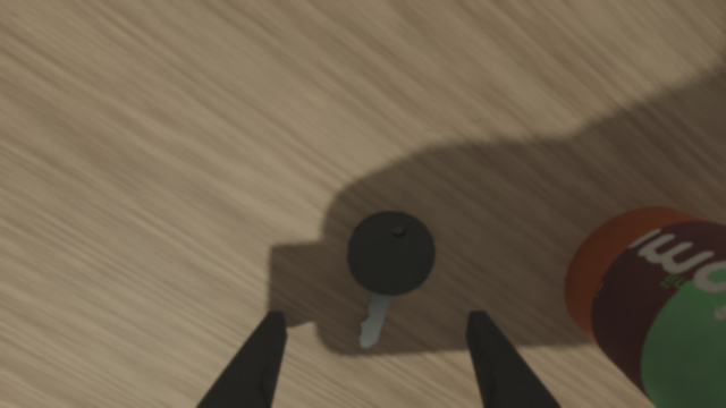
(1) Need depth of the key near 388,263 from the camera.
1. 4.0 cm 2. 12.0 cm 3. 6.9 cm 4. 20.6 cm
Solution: 2
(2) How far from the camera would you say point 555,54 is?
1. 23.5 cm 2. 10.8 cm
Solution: 2
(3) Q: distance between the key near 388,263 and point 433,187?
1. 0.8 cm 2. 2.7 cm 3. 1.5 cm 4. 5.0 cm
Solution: 2
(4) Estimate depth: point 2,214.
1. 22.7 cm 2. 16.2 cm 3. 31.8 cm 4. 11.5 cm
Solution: 4
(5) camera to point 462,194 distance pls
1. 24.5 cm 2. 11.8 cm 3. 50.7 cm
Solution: 2
